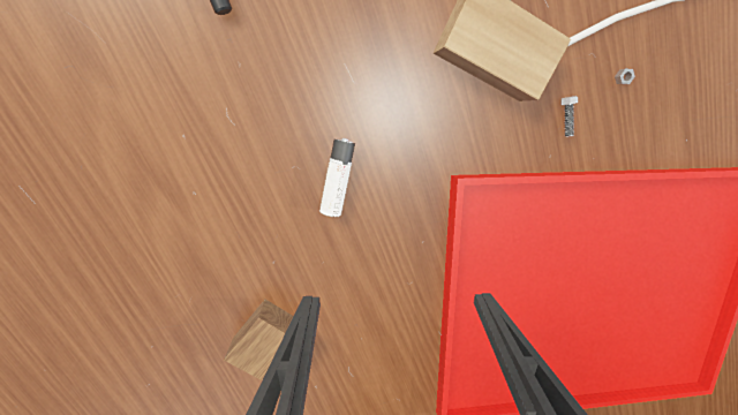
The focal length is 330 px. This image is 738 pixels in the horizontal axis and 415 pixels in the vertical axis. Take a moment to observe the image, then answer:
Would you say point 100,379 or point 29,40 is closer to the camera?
point 29,40

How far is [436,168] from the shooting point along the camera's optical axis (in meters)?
0.23

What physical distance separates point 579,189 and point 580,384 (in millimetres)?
188

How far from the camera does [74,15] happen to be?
0.18m

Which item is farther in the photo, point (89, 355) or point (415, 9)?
point (89, 355)

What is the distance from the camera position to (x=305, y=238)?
23.7 centimetres

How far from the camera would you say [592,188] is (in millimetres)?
250

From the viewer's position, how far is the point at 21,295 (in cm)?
22.4

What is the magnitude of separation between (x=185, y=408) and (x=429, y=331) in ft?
0.67

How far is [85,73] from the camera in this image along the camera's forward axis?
193 mm

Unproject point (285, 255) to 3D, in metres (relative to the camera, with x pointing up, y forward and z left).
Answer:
(-0.035, 0.238, 0.060)

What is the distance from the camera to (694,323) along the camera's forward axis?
30.0 centimetres

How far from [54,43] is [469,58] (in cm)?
23.8

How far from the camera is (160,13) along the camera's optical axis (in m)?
0.19

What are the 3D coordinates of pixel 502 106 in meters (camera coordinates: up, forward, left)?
(0.070, 0.228, -0.092)

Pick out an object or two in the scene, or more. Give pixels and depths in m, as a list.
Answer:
- nut (627, 76): 0.231 m
- block (258, 339): 0.227 m
- bolt (569, 114): 0.229 m
- battery (337, 176): 0.213 m
- tray (592, 283): 0.274 m

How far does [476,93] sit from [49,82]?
0.857ft

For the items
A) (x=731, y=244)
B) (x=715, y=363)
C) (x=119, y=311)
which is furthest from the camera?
(x=715, y=363)
